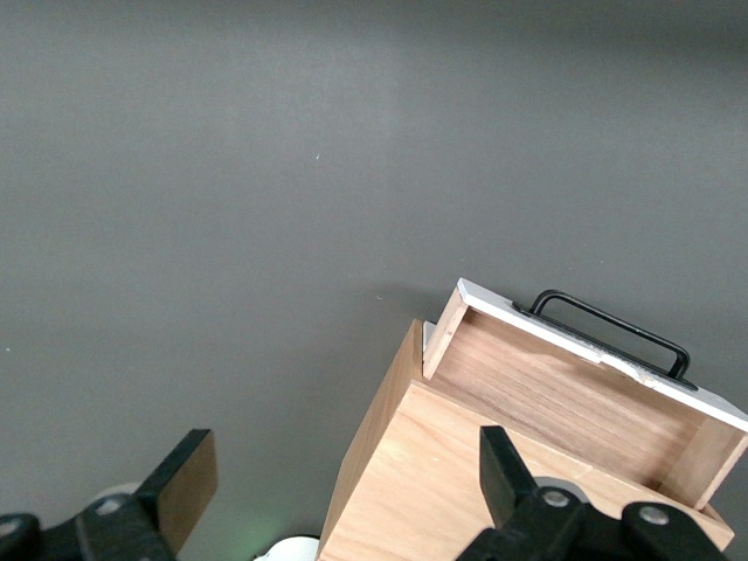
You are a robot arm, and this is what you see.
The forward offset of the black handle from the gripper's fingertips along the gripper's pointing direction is 28.8 centimeters.
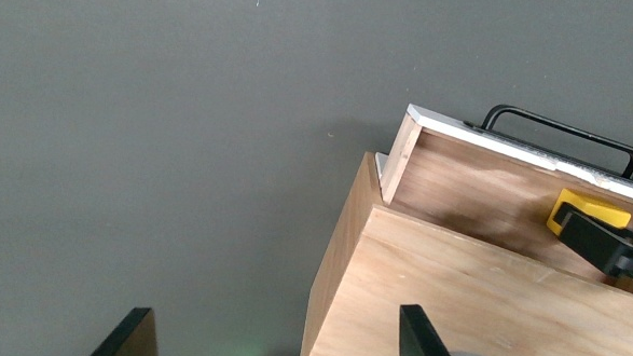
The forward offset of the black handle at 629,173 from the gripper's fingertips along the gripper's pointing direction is 27.3 centimeters.
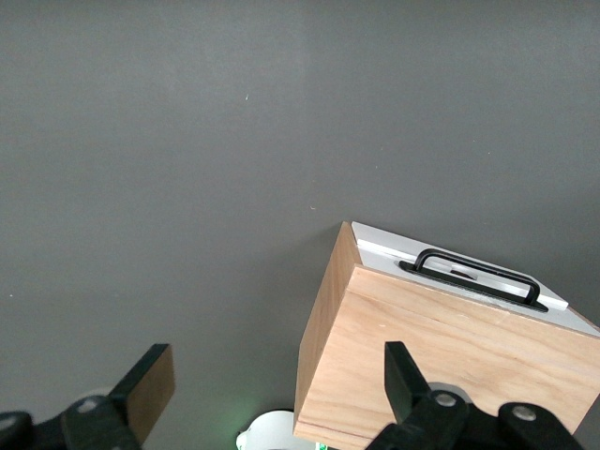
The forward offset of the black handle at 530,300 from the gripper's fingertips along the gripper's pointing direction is 30.4 centimeters.
